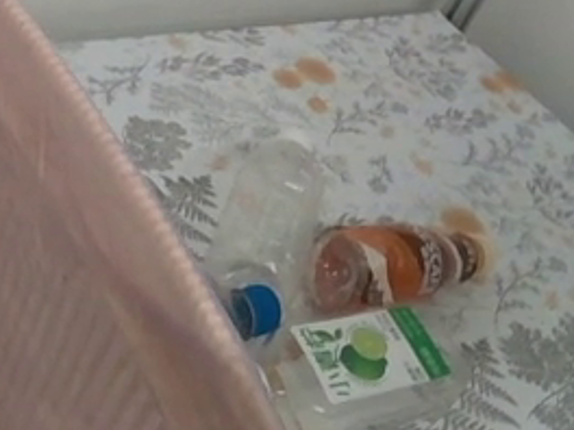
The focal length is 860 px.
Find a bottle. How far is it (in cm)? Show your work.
Pixel: (377, 266)
Edge pixels: (394, 224), (401, 302)
Size in the image = √((401 − 394)² + (302 − 224)²) = 78 px
True size ≈ 5.1 cm
Depth = focal length × true size / size in the image = 860 × 5.1 / 78 = 56.2 cm
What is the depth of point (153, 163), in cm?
62.7
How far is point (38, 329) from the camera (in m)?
0.188
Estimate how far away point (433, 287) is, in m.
0.575
